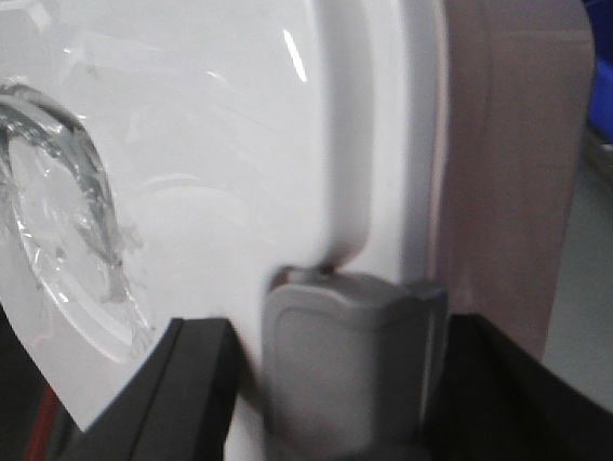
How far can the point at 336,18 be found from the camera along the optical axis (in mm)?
79

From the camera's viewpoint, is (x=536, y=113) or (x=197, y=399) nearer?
(x=197, y=399)

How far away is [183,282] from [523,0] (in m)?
0.094

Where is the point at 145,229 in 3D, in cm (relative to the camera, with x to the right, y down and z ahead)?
(-4.1, 0.0, 13.7)

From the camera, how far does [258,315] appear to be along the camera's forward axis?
4.16 inches

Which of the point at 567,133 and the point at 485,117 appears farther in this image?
the point at 567,133

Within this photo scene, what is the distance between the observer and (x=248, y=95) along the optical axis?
3.72 inches

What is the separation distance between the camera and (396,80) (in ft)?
0.263

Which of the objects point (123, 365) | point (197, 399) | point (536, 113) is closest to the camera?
point (197, 399)

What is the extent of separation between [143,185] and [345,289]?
6.6 cm

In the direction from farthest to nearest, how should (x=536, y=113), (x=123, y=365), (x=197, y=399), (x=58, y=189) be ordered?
1. (x=123, y=365)
2. (x=58, y=189)
3. (x=536, y=113)
4. (x=197, y=399)

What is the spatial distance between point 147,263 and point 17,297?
20.7 centimetres

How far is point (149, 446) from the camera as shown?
0.076 m

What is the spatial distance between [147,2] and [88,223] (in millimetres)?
80

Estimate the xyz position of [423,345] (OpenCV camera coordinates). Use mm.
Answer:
(19, 18, 86)

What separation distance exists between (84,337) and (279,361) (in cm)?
16.1

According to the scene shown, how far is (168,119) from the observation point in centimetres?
11.6

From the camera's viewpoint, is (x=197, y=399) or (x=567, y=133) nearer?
(x=197, y=399)

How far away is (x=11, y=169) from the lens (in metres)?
0.214

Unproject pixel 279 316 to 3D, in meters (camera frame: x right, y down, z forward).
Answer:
(-0.005, 0.015, 0.092)

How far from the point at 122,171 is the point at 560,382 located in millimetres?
107

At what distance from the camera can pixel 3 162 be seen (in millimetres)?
220

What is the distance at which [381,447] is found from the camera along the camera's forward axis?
9.2cm
